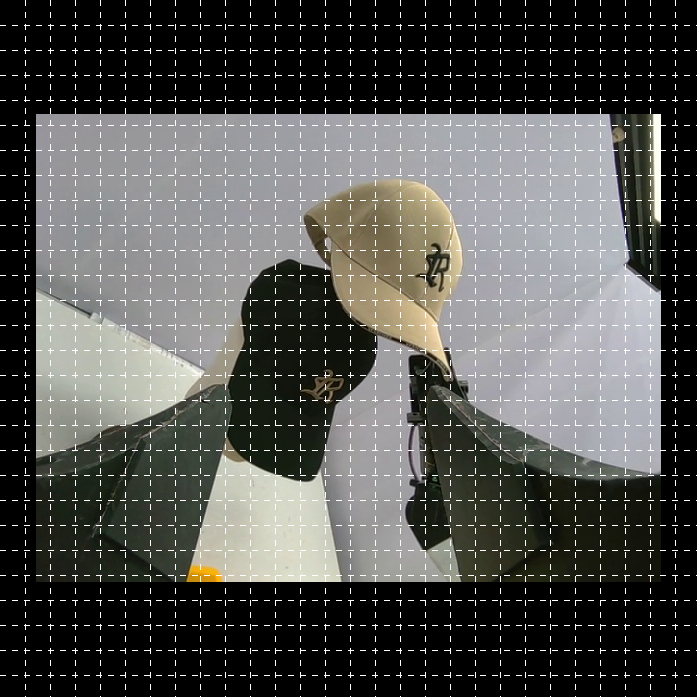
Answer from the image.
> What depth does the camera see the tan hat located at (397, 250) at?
15.0 in
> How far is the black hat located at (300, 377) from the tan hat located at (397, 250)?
6.6 in
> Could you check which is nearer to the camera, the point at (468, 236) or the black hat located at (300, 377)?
the black hat located at (300, 377)
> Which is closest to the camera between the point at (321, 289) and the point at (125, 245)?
the point at (321, 289)
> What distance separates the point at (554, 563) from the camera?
2.6 in
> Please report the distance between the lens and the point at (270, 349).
16.7 in
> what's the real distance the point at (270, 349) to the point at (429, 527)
11.9 in
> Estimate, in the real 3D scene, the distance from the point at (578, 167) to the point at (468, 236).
9.2 in
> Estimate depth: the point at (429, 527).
19.1 in
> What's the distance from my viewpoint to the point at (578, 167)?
28.7 in
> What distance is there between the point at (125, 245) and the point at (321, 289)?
17.8 in
